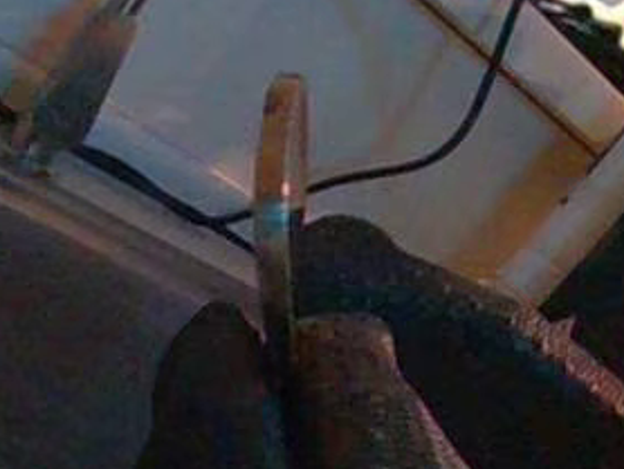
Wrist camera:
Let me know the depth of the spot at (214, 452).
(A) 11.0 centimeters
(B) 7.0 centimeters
(B)
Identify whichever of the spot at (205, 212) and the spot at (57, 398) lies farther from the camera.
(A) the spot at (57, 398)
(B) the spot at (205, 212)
(B)
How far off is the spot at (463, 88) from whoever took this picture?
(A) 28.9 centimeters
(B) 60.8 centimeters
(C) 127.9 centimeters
(B)
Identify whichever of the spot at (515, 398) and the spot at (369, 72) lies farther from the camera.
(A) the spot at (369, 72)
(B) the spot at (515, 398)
(A)
